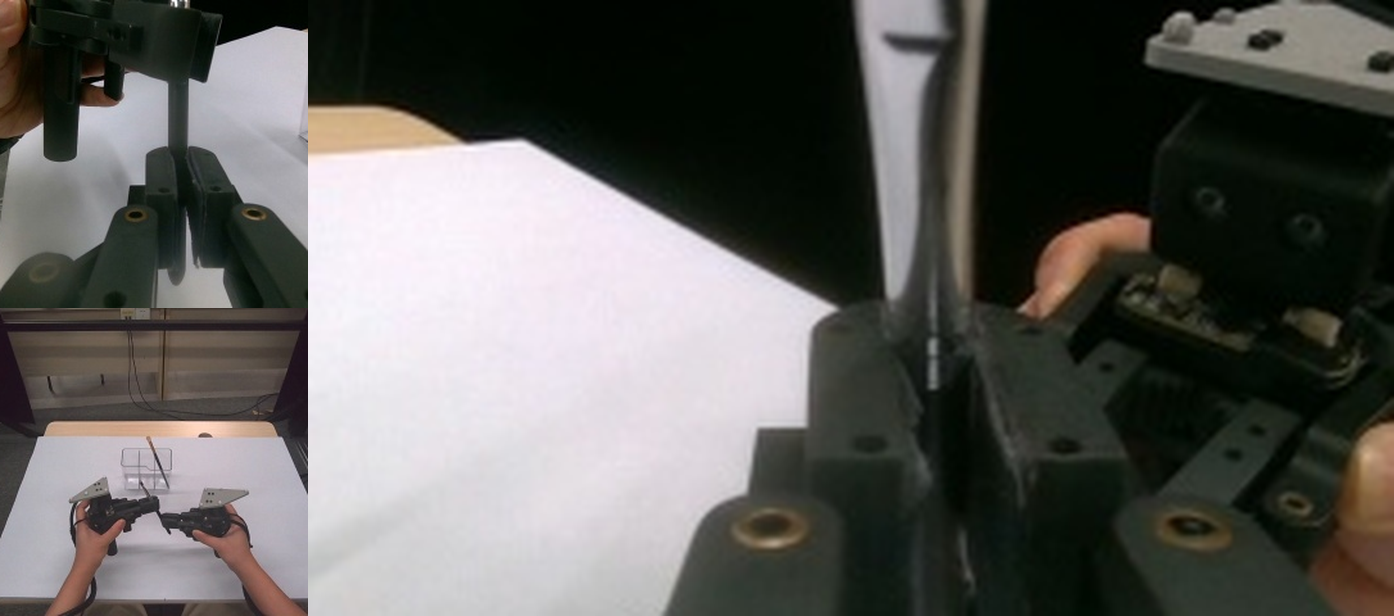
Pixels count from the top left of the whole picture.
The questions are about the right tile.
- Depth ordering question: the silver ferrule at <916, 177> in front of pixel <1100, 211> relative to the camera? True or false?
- True.
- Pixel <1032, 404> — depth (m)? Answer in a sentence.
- Relative to the camera, pixel <1032, 404> sits at a depth of 0.08 m.
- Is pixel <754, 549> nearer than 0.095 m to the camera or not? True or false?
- True.
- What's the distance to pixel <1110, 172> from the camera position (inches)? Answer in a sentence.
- Along the camera's viewing axis, pixel <1110, 172> is 43 in out.
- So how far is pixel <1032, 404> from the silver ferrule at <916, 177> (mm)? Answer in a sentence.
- The estimated distance from the silver ferrule at <916, 177> to pixel <1032, 404> is 23 mm.
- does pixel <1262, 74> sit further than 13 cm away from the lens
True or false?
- True.
